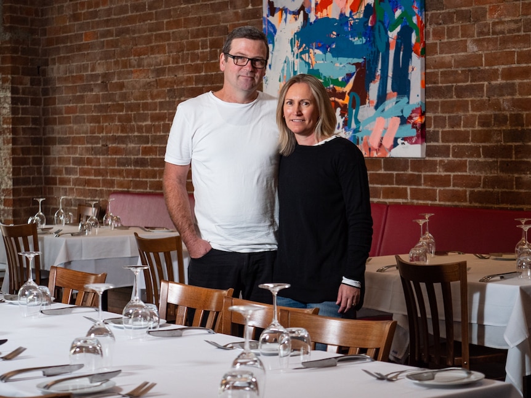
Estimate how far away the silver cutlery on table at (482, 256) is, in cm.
432.4
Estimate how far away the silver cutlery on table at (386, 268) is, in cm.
391.2
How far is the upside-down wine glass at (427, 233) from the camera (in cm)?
421.1
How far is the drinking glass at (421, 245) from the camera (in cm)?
399.0
